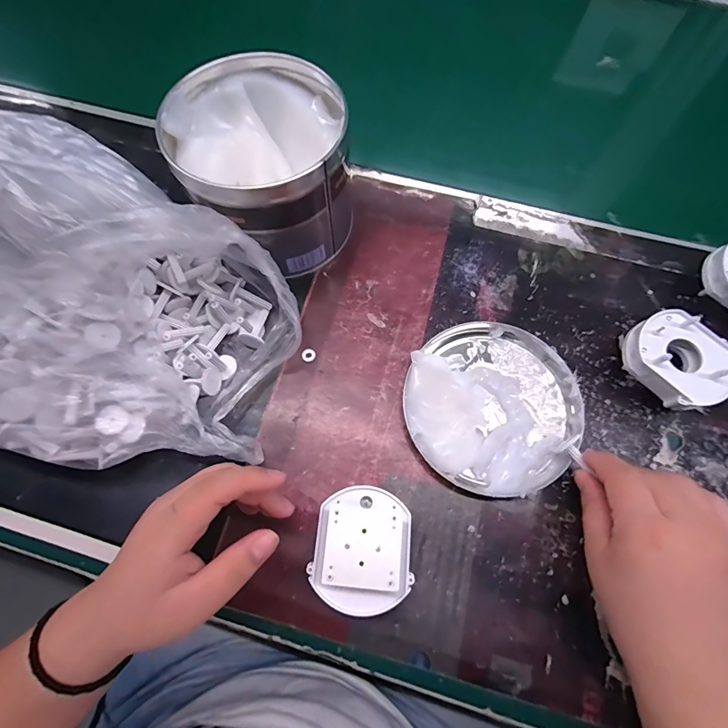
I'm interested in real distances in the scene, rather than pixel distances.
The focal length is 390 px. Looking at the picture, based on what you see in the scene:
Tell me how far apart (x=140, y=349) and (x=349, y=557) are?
0.202 m

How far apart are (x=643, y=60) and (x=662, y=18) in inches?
2.12

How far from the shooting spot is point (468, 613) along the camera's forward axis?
0.250m

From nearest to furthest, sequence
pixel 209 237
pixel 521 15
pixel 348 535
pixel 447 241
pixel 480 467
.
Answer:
pixel 348 535 → pixel 209 237 → pixel 480 467 → pixel 447 241 → pixel 521 15

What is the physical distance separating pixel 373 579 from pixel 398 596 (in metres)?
0.023

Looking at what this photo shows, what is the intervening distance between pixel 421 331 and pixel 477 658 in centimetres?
22.4

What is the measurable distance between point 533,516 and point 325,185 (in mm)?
270

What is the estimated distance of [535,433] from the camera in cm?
29.0

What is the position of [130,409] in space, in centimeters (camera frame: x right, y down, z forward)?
(-15.8, 3.1, 26.4)

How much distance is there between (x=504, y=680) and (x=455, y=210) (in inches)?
14.14

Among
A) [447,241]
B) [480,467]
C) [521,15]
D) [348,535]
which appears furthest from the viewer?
[521,15]

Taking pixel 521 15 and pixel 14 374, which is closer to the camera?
pixel 14 374

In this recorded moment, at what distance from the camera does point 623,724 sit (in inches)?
9.09

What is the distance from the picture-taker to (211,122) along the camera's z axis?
301 mm

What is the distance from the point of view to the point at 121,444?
0.852 feet

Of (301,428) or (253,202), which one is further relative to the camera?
(301,428)

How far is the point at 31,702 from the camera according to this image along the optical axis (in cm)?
22.1

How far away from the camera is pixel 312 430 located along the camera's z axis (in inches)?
11.51

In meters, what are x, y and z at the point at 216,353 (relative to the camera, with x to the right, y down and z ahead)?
(-0.116, -0.009, 0.306)

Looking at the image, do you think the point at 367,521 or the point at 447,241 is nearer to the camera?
the point at 367,521

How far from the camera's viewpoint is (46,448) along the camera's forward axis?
0.248 metres

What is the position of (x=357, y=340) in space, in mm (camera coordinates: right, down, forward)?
(-6, -19, 317)

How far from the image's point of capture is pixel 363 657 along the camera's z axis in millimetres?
242
